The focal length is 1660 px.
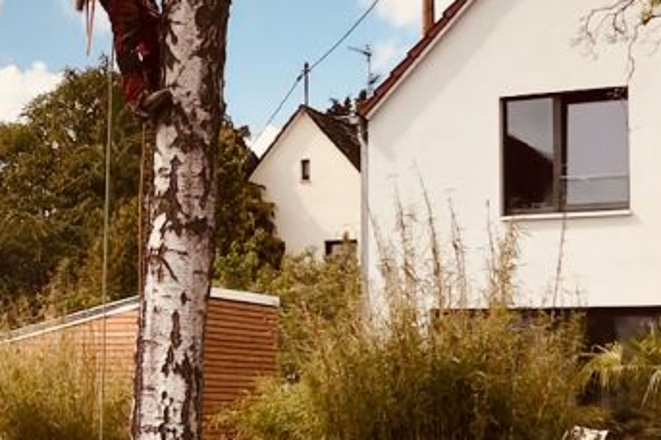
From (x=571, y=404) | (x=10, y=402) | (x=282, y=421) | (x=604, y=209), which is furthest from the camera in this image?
(x=604, y=209)

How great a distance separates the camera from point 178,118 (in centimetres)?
1017

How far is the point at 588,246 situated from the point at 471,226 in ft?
5.48

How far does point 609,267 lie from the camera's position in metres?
22.1

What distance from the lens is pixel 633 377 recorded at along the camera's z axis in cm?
1892

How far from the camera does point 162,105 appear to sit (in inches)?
401

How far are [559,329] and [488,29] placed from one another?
12893 mm

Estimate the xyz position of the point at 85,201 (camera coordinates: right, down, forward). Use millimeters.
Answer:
(-7737, -563, 52192)

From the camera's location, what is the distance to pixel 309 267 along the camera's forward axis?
34182 millimetres

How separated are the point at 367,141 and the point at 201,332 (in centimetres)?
1412

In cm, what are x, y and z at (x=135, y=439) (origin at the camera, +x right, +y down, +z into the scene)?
(-117, 131, 1001)

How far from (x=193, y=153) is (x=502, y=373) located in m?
2.25

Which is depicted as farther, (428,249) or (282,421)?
(282,421)

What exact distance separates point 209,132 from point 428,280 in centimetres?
162

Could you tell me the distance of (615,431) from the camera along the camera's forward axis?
1266cm

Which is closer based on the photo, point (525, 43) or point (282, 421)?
point (282, 421)

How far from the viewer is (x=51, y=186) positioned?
52.6m

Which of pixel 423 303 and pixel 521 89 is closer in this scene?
pixel 423 303

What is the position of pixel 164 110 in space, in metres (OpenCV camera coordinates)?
(-1.02, -0.67, 10.20)

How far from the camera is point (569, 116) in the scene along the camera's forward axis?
2283 centimetres

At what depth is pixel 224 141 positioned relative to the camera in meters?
41.5

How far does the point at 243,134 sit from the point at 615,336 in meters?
30.1

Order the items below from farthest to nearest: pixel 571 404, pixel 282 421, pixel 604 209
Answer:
pixel 604 209 > pixel 282 421 > pixel 571 404
